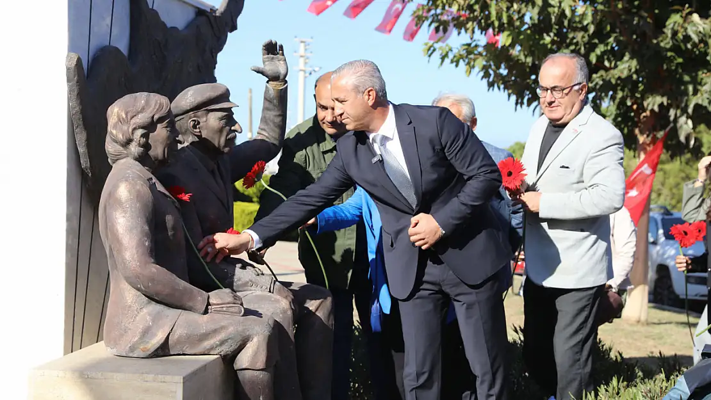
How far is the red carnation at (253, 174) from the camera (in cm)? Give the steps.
Edge pixels: (265, 162), (244, 187)
Actual size ≈ 17.1 cm
Size in pixels = √((265 − 244)² + (187 − 162)²) = 33 px
Focal length ≈ 750 px
Depth = focal length × actual size / size in pixels = 750 × 17.1 / 33 = 388.6 cm
